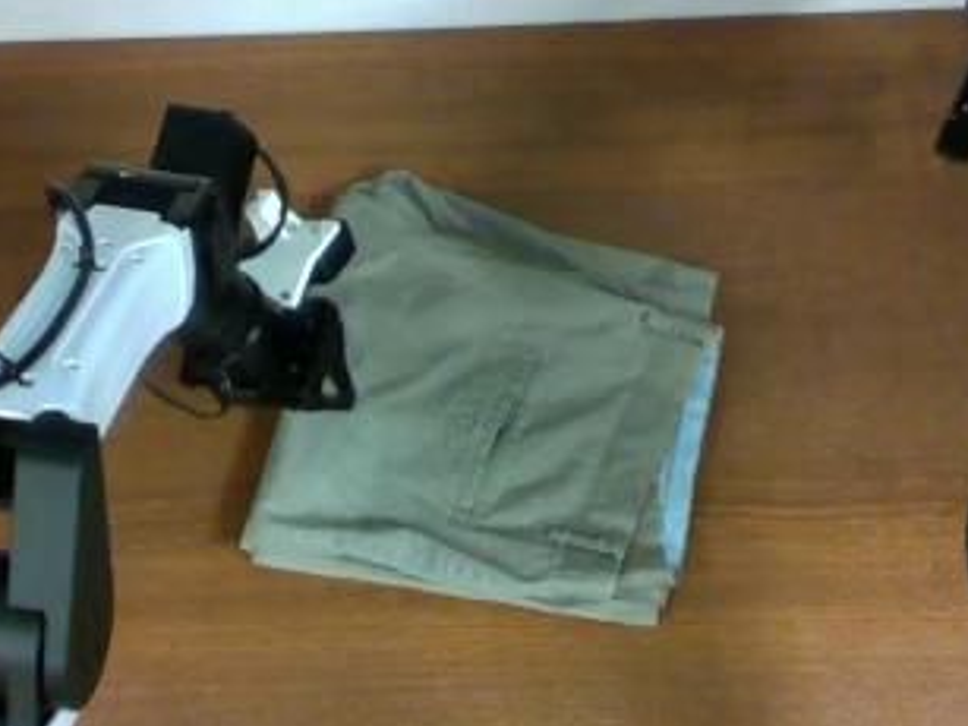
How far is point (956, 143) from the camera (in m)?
0.795
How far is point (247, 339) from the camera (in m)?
0.850
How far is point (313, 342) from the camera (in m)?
0.875
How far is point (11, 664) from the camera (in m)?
0.572
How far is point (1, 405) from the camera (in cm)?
57.7
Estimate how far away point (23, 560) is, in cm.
56.2
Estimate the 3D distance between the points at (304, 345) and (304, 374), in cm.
1.9
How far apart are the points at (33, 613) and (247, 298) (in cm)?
31.6
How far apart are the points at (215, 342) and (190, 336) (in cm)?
1.8
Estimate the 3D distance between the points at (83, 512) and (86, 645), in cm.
6.3
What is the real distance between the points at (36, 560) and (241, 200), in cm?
33.8
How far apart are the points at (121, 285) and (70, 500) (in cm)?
14.0
